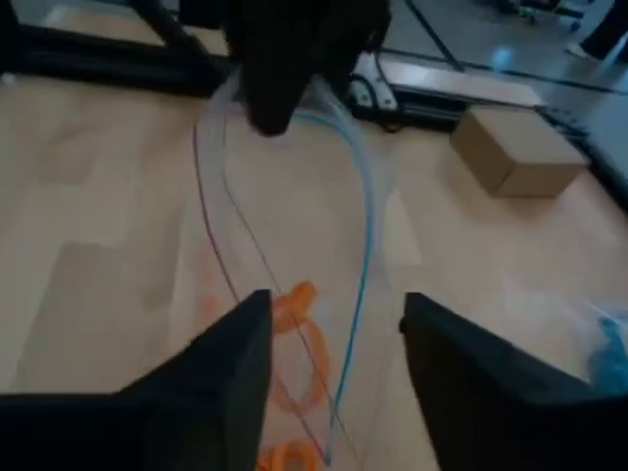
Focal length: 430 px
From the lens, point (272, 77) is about 0.155 metres away.
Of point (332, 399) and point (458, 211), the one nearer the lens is point (332, 399).
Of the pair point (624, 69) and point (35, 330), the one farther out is point (624, 69).
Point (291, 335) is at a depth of 0.308 metres.
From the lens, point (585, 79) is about 3.205 metres away.
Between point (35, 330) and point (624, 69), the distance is 4.500 metres.
